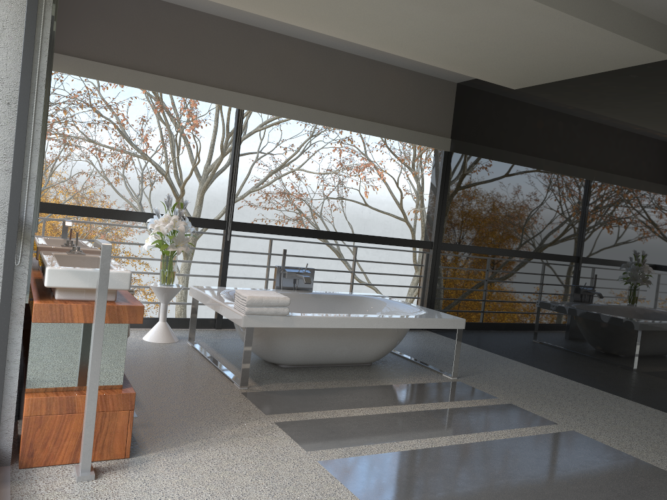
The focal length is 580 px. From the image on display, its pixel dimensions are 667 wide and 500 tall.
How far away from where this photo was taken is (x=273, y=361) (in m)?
4.49

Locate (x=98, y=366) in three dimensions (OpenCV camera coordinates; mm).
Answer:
(-980, 511, 2404)

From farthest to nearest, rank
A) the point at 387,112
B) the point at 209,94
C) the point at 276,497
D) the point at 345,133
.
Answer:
the point at 345,133
the point at 387,112
the point at 209,94
the point at 276,497

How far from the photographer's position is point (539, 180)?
5714 millimetres

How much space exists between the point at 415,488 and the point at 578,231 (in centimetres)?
344

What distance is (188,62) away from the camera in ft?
17.6

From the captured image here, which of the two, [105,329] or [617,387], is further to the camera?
[617,387]

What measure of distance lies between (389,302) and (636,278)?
2105 mm

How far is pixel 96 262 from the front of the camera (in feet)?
10.3

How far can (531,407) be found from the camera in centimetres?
420

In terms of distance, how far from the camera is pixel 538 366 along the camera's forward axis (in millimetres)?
5546

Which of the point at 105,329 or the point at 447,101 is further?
the point at 447,101

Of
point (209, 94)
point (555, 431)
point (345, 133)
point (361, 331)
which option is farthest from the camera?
point (345, 133)

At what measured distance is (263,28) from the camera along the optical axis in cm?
569

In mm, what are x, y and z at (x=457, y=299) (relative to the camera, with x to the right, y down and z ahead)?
(1419, 636, 6604)

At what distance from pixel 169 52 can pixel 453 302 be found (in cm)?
401

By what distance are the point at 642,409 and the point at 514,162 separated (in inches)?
105

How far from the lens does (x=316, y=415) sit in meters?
3.51

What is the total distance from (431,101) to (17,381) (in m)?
5.45

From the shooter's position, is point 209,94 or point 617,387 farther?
point 209,94

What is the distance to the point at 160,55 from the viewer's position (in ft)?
17.2

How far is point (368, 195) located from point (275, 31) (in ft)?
10.3

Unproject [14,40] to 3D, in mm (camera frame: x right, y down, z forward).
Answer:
(-1286, -824, 2329)
